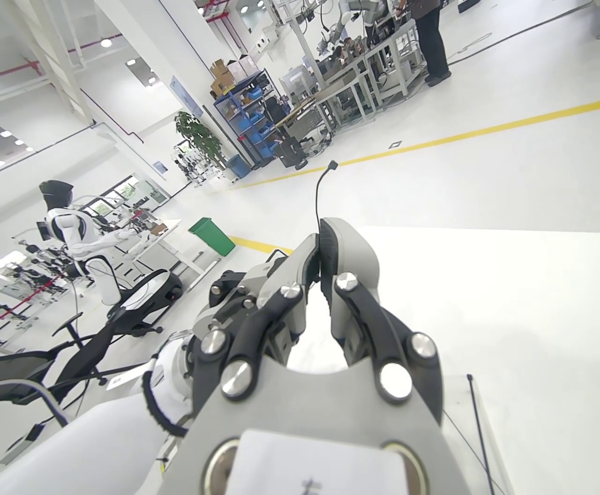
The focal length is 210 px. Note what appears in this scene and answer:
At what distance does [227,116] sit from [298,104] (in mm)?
1888

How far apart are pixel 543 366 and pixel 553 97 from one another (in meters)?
2.281

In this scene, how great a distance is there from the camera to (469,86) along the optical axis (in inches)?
95.16

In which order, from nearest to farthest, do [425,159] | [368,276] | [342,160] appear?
[368,276] → [425,159] → [342,160]

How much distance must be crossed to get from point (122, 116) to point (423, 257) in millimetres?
7880

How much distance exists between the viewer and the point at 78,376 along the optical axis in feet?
4.857

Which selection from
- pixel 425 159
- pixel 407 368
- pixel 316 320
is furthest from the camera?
pixel 425 159

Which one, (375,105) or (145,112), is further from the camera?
(145,112)

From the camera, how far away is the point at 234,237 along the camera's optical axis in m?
2.825

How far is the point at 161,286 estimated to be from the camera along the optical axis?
7.286 ft

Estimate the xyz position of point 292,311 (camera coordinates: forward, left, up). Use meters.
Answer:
(0.082, 0.010, -0.031)

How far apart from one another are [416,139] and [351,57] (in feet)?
7.177

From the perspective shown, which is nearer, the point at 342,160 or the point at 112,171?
the point at 342,160

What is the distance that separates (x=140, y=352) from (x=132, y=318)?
32.8 centimetres

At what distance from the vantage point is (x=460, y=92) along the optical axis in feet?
7.966

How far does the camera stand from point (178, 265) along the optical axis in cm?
299.8

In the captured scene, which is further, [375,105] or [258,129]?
[258,129]

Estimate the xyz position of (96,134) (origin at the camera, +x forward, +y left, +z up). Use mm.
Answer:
(5168, 5468, 2404)

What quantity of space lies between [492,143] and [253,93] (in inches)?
180.11

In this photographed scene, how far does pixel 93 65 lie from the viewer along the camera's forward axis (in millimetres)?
4977

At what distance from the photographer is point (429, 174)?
169.1cm

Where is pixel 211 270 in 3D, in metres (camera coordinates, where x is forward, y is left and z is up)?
(2.498, 1.276, -0.464)

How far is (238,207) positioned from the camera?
3754 mm
